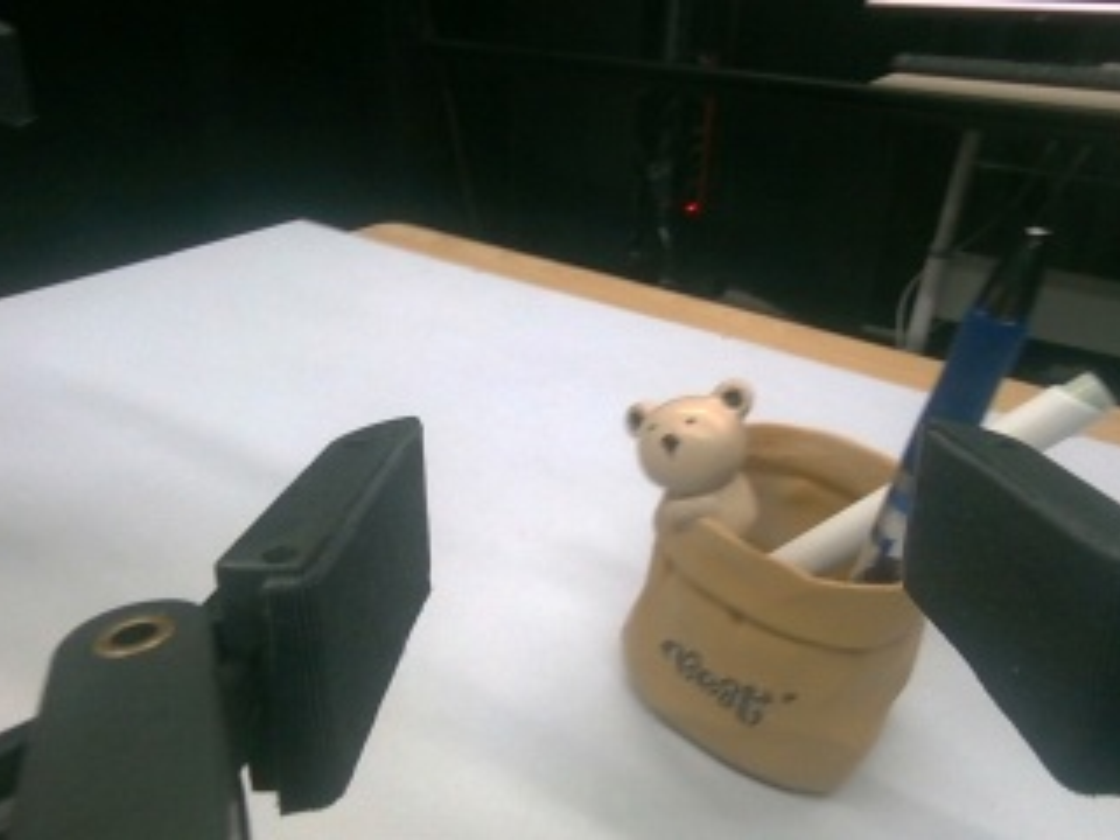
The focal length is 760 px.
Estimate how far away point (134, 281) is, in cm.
51.4
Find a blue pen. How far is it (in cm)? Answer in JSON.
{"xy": [995, 323], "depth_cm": 13.7}
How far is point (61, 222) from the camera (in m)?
1.028
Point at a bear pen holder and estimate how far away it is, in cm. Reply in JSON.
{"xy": [771, 649], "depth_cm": 18.8}
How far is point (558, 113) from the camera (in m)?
1.469
